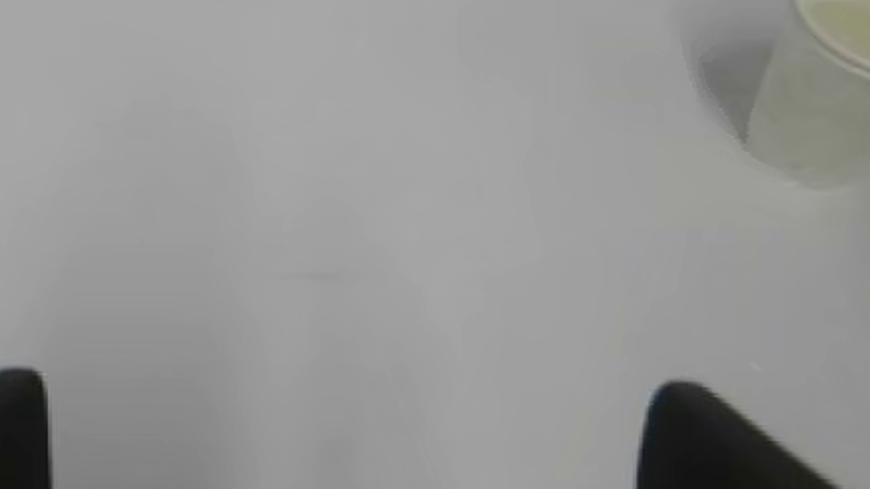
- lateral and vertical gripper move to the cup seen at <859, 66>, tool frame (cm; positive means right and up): (19.5, -2.8)
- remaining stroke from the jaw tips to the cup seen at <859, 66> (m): 0.265
